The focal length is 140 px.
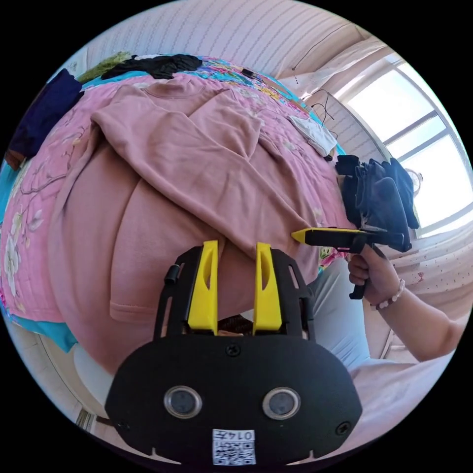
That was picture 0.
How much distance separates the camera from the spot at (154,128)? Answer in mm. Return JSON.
{"result_mm": 196}
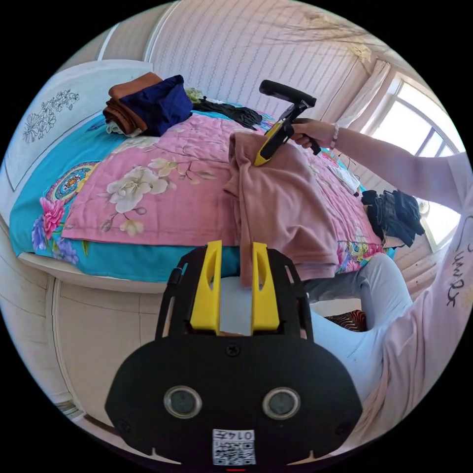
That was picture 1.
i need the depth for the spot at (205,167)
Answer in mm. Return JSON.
{"result_mm": 340}
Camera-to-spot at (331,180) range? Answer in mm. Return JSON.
{"result_mm": 686}
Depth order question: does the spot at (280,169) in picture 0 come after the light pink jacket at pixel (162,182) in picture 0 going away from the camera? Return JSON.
{"result": true}
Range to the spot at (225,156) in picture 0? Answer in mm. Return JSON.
{"result_mm": 248}
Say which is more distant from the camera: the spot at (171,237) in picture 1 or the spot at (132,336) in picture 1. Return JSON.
{"result": "spot at (132,336) in picture 1"}
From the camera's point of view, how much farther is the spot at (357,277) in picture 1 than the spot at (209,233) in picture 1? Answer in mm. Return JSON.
{"result_mm": 250}
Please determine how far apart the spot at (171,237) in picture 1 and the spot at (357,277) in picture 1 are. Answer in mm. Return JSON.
{"result_mm": 788}
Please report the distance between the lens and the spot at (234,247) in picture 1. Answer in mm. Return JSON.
{"result_mm": 285}
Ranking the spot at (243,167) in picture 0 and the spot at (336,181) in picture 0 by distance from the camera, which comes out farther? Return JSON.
{"result": "spot at (336,181) in picture 0"}
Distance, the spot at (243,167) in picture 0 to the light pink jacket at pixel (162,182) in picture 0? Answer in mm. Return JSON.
{"result_mm": 158}
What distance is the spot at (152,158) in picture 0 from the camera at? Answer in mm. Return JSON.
{"result_mm": 182}
